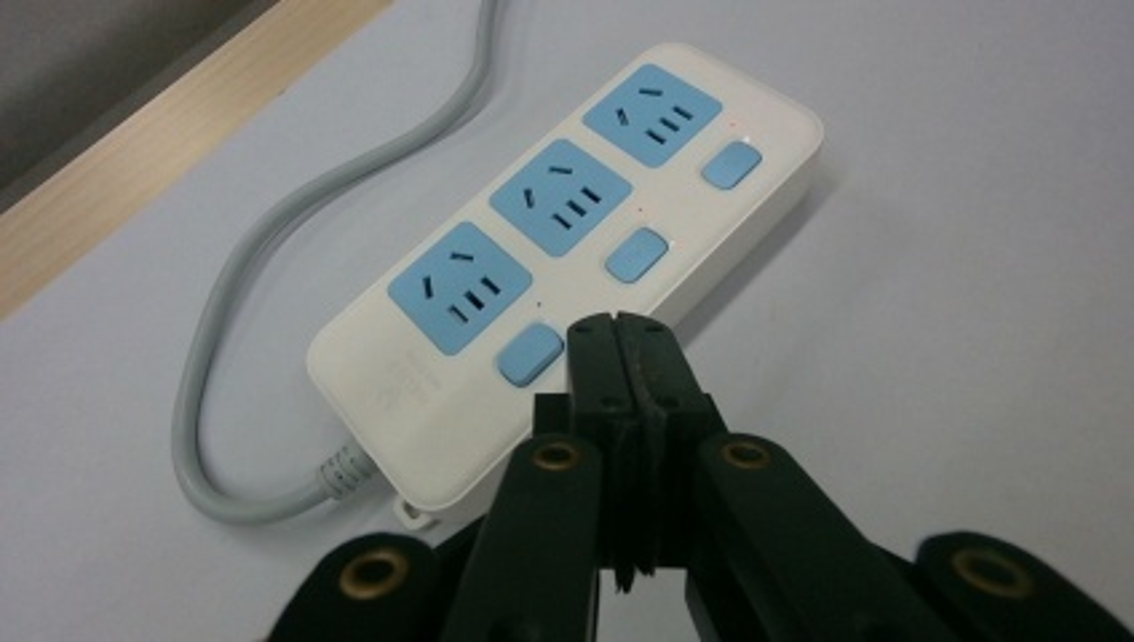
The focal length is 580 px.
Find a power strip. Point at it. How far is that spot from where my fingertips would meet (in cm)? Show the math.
Where the fingertips would meet: at (616, 360), depth ~ 11.4 cm
Power strip: at (624, 215), depth ~ 17.5 cm
Forward = object depth - fingertip depth = 17.5 - 11.4 = 6.1 cm
Right of the fingertips ~ 0.8 cm
Down from the fingertips ~ -3.9 cm
Straight-line distance = sqrt(forward**2 + right**2 + down**2) = sqrt(6.1**2 + 0.8**2 + (-3.9)**2) = 7.3 cm
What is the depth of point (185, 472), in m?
0.187
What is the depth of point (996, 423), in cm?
16.3
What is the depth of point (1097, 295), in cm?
17.4
